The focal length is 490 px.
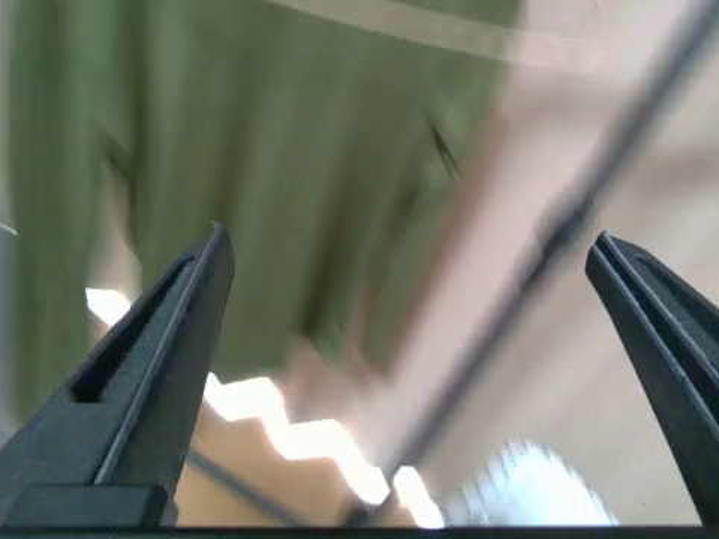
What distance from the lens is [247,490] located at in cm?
87.6

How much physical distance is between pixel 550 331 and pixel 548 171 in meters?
0.271

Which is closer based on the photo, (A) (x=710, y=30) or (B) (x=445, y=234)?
(A) (x=710, y=30)

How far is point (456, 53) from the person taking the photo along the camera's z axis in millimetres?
574

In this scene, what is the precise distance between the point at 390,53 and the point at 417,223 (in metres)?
0.241

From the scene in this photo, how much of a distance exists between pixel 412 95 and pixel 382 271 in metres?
0.281

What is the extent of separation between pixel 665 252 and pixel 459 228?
28.4cm

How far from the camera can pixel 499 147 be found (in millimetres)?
631

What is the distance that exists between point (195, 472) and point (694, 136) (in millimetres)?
925

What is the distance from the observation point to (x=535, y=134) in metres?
0.611

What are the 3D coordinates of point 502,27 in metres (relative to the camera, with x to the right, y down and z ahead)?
(0.167, -0.280, 0.554)

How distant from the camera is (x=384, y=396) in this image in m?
0.929

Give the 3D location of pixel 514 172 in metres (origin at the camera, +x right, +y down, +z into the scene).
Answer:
(0.210, -0.130, 0.646)

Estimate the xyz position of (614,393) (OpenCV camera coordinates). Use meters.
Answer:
(0.429, 0.208, 0.791)

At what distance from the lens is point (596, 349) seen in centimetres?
76.2

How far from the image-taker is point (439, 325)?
0.811m

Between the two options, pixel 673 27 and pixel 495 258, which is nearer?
pixel 673 27

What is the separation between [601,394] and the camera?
2.621ft

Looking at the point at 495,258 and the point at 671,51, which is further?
the point at 495,258

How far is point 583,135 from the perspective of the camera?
0.596 metres

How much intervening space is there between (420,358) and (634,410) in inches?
14.77
